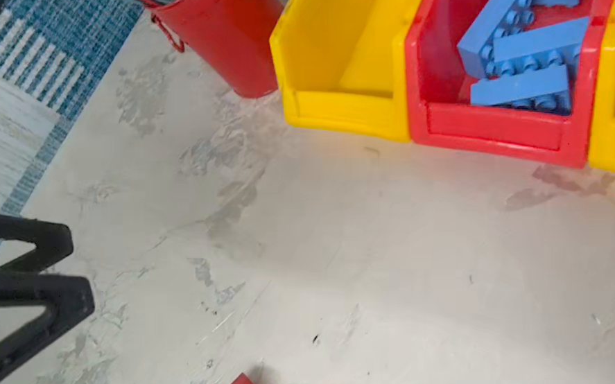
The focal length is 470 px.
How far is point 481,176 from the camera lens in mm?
318

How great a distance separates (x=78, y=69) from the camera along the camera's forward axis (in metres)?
0.727

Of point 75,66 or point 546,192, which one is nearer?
point 546,192

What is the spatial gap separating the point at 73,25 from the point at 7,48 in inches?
3.23

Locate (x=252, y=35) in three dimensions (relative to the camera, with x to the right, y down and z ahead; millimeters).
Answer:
(-44, -129, 442)

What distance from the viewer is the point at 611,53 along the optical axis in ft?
0.719

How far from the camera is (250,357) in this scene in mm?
364

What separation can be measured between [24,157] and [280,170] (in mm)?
429

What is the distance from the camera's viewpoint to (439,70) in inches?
12.69

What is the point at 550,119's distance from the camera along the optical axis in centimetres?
25.9

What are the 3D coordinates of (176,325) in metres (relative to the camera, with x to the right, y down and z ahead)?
(-0.104, 0.105, 0.419)

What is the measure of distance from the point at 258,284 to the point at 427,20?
8.93 inches

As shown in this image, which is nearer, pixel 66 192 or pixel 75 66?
pixel 66 192

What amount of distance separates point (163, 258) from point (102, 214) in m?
0.121

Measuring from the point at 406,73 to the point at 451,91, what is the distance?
0.052 metres

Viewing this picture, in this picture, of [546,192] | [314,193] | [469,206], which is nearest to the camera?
[546,192]

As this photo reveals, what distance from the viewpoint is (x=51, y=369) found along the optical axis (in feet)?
1.577

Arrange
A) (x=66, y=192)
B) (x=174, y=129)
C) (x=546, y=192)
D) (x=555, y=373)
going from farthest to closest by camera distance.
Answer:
1. (x=66, y=192)
2. (x=174, y=129)
3. (x=546, y=192)
4. (x=555, y=373)

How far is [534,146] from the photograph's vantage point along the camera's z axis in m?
0.269

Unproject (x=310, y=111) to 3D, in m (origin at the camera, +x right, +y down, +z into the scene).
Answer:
(0.006, -0.060, 0.387)

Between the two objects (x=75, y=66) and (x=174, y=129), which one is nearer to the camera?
(x=174, y=129)

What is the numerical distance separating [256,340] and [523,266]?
0.205m

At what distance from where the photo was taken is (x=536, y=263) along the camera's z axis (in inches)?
10.69
